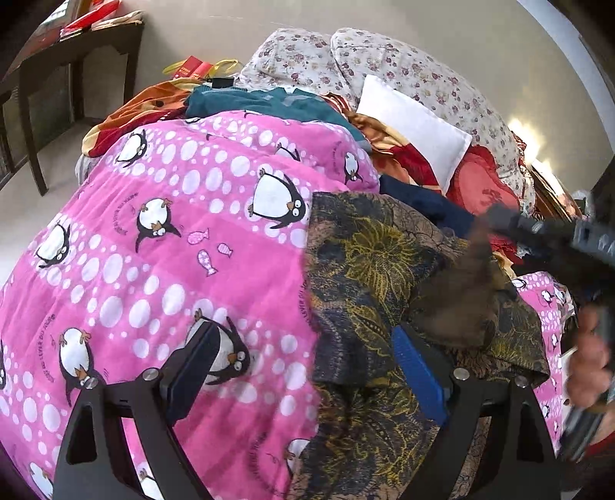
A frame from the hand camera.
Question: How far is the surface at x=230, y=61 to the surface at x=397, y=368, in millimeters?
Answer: 1353mm

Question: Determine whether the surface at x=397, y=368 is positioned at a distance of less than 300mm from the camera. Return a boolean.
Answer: true

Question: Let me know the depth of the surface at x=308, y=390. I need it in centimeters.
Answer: 16cm

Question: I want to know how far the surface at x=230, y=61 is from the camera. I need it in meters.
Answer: 0.84m

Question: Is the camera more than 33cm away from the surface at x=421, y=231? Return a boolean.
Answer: false

